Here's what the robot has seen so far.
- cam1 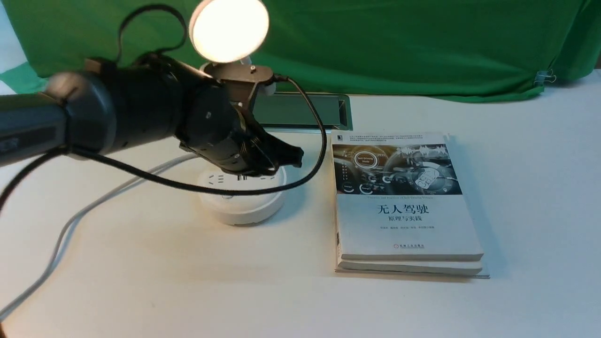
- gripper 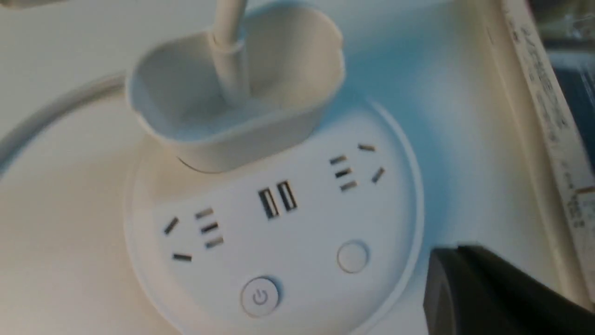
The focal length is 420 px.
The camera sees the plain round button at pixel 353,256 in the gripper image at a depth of 0.193 meters.
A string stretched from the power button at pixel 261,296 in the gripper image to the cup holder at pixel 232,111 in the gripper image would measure 0.086 meters.
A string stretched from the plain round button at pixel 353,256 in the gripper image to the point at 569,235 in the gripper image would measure 0.120 meters.
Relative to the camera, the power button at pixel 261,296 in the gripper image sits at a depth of 0.187 meters.
